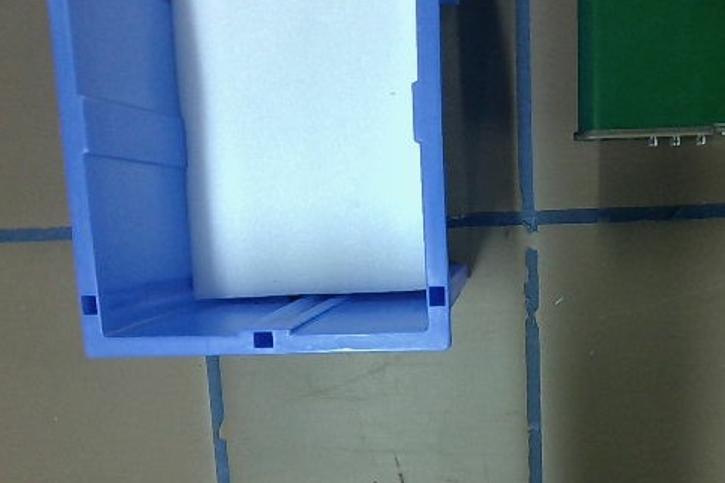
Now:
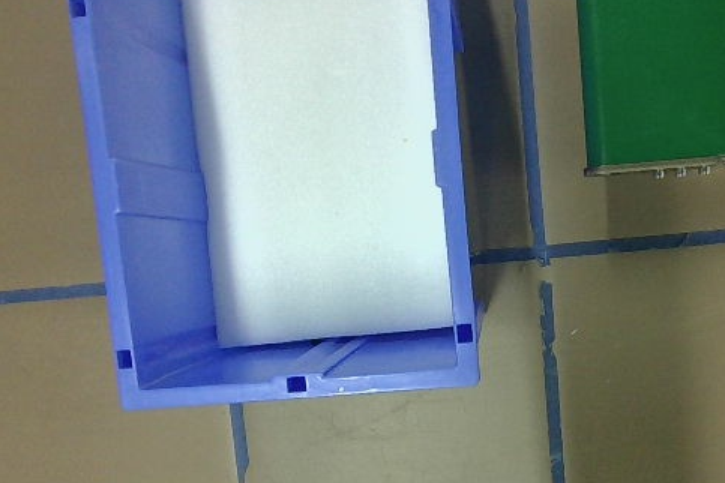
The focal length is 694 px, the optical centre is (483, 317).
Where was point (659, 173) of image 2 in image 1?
[652, 141]
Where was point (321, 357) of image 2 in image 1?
[295, 314]
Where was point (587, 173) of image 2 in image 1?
[577, 137]
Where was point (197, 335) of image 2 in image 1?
[170, 284]
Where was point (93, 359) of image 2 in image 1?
[69, 304]
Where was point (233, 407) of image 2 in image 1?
[209, 360]
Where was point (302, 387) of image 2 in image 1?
[269, 343]
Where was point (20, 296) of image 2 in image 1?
out of view
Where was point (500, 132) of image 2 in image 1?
[493, 90]
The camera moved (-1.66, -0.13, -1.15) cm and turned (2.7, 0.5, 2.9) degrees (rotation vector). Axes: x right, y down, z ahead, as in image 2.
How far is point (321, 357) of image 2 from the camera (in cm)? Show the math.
Same point in image 1: (295, 314)
Lens distortion: small
Without the rotation = (295, 314) rotated by (-2.7, -0.5, -2.9) degrees = (289, 356)
Disparity in x = 289 - 321 = -32 px
Pixels from centre = 289 - 483 = -194 px
Depth = (focal length * move right - pixels from centre * move ahead) / disparity = (694 * (-1.66) - (-194) * (-1.15)) / (-32) = (-1152.04 - 223.1) / (-32) = -1375.14 / (-32) = 43.0 cm
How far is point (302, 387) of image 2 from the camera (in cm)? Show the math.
Same point in image 1: (269, 343)
Lens distortion: small
Without the rotation = (269, 343) rotated by (-2.7, -0.5, -2.9) degrees = (264, 387)
Disparity in x = 264 - 302 = -38 px
Pixels from centre = 264 - 483 = -219 px
Depth = (focal length * move right - pixels from centre * move ahead) / disparity = (694 * (-1.66) - (-219) * (-1.15)) / (-38) = (-1152.04 - 251.85) / (-38) = -1403.89 / (-38) = 36.9 cm
